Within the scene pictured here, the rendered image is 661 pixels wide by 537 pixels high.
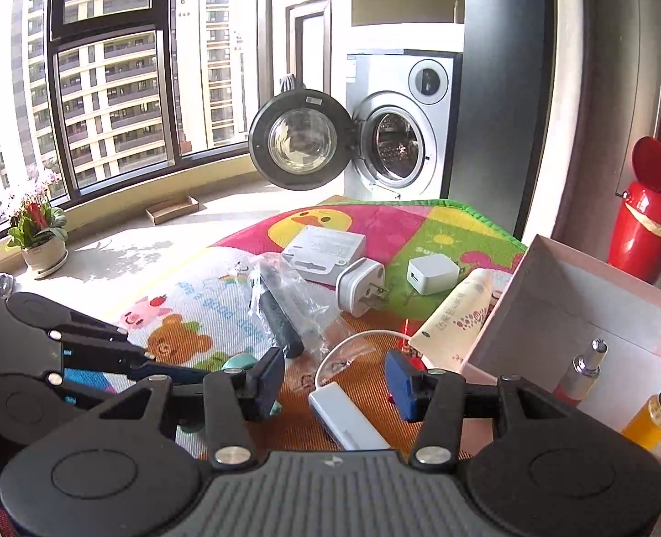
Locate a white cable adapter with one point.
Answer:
(348, 417)

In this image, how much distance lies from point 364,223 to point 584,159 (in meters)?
1.090

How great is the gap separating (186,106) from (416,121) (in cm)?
143.5

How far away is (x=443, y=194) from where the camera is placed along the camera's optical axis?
51.06 inches

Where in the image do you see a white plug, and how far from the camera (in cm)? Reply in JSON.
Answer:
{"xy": [359, 287], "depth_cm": 26.6}

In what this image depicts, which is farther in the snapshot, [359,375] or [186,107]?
[186,107]

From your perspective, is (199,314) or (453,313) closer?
(453,313)

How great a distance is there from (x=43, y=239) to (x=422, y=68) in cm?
185.6

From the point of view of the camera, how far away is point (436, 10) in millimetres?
1417

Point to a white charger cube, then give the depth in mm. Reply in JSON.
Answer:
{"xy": [432, 273], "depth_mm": 305}

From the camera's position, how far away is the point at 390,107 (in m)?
1.319

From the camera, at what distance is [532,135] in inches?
35.94

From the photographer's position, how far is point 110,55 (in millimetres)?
1353

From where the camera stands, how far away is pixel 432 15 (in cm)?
143.1

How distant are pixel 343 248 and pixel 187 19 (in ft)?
6.855

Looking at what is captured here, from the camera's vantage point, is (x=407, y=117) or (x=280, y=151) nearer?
(x=407, y=117)

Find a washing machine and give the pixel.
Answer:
(398, 122)

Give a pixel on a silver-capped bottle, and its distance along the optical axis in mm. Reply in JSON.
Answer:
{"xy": [580, 371], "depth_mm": 153}

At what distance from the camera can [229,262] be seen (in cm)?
35.3

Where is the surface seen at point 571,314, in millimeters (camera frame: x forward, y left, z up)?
(274, -239, -44)

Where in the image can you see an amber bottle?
[653,417]

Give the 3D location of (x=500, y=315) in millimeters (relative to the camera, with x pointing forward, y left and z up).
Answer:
(210, -116, -32)

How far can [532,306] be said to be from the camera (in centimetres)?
29.0
